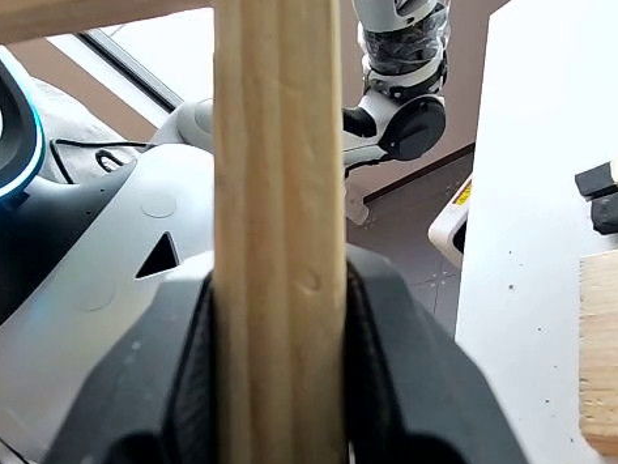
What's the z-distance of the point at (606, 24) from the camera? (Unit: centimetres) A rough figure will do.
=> 50 cm
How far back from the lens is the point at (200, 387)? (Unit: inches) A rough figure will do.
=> 3 in
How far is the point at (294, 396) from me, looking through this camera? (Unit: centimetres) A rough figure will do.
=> 7 cm
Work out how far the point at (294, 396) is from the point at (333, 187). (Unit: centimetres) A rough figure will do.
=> 4 cm
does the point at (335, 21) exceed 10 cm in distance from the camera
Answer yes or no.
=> No
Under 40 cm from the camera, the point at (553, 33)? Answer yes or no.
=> No
